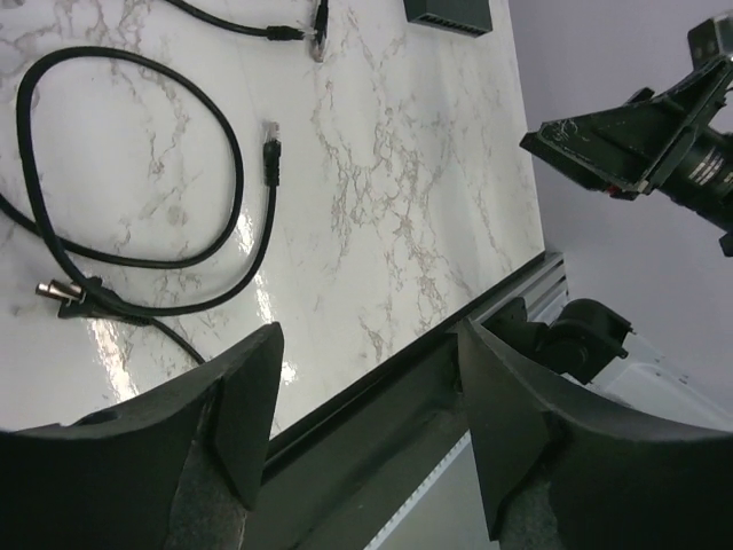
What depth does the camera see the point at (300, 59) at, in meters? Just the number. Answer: 0.356
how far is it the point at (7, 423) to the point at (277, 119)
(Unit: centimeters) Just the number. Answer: 24.8
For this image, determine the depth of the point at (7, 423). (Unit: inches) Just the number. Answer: 8.3
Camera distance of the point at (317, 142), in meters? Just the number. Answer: 0.367
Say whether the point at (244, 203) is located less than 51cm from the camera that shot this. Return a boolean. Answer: True
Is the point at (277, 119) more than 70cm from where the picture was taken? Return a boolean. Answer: False
